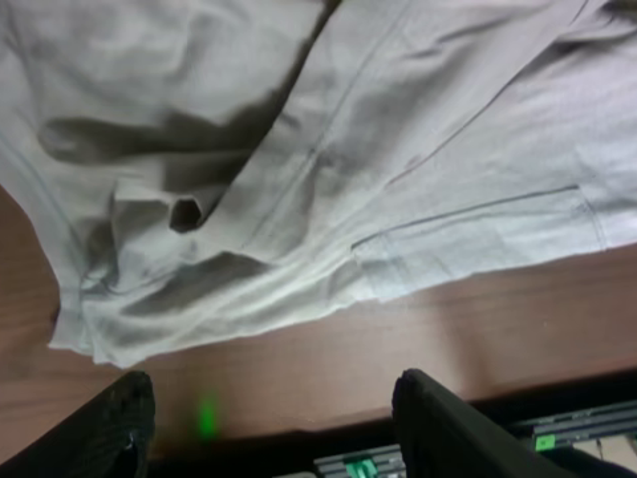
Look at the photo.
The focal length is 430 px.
Determine the axial distance between the fingertips and the crumpled hem at (194, 267).
Options: 2 inches | 9 inches | 17 inches | 4 inches
4 inches
Determine whether the crumpled hem at (194, 267) is positioned to the right of the gripper in the frame.
Options: No | Yes
No
